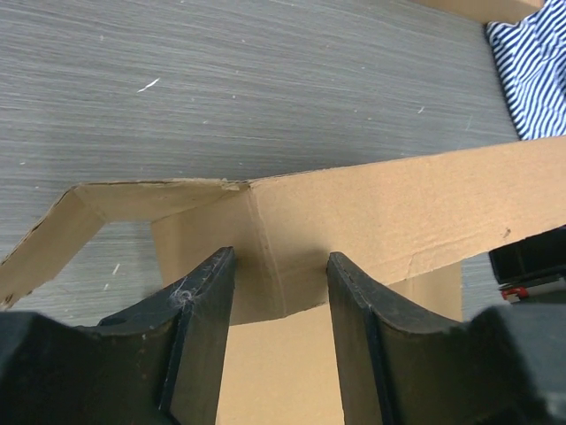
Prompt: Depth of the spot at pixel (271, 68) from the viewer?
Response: 38.0 cm

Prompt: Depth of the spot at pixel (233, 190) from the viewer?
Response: 15.3 cm

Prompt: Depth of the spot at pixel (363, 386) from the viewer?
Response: 8.4 cm

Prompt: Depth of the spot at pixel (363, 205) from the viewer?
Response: 16.4 cm

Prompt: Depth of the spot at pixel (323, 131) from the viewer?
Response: 40.1 cm

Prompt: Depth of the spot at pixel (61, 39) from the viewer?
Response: 30.1 cm

